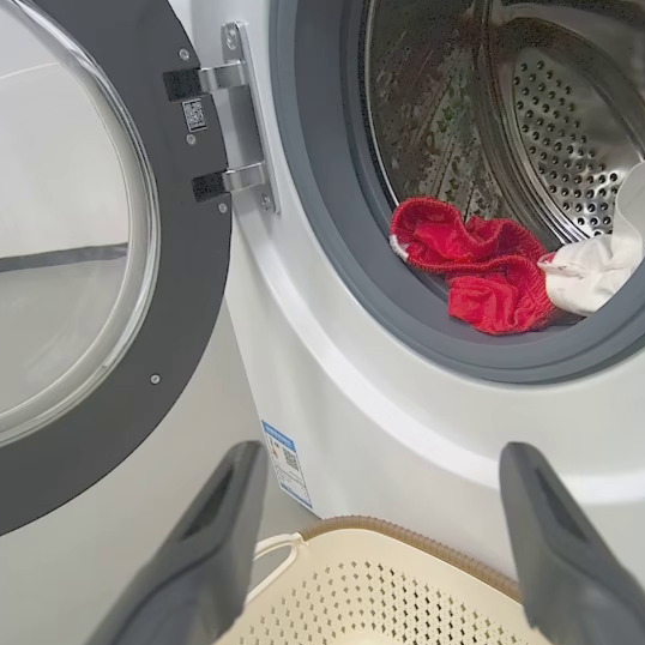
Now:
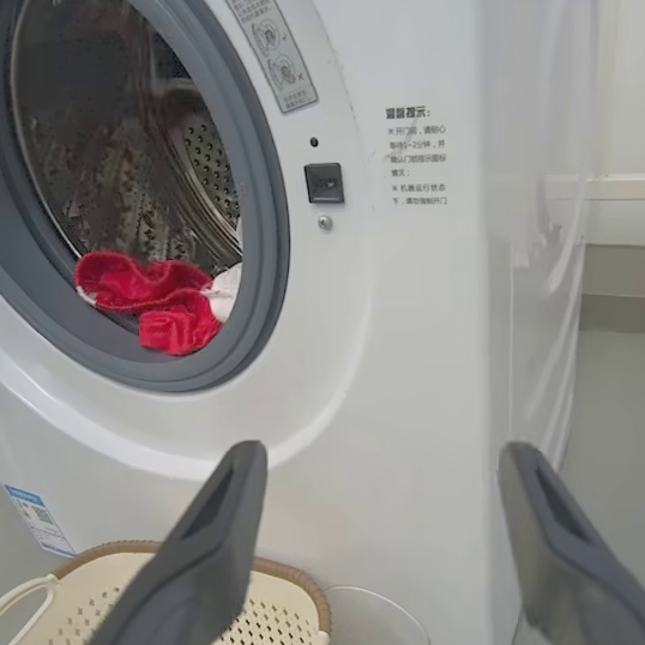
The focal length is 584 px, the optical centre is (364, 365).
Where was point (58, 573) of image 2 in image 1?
[304, 534]
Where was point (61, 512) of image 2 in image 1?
[312, 461]
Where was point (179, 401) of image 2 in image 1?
[482, 388]
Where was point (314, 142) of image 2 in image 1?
out of view
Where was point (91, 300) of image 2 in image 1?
[402, 252]
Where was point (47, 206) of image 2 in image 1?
[374, 140]
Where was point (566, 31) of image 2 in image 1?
out of view
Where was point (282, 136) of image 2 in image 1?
out of view
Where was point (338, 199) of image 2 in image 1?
out of view
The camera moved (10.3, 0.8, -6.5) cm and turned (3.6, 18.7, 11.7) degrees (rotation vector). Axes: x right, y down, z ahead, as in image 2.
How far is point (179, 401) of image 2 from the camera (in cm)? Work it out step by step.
Same point in image 1: (482, 388)
Lens distortion: small
Corrected for the turn = (482, 388) rotated by (-3.6, -18.7, -11.7) degrees = (297, 420)
Parallax in x = 297 - 179 = 118 px
Pixels from centre = 297 - 364 = -67 px
Depth = (focal length × move right - pixels from centre × move ahead) / parallax = (584 × 10.3 - (-67) × (-6.5)) / 118 = (6015.2 - 435.5) / 118 = 5579.7 / 118 = 47.3 cm
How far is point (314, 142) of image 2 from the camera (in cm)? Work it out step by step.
Same point in image 1: out of view, so can't triangulate
Estimated depth ≈ 29.8 cm
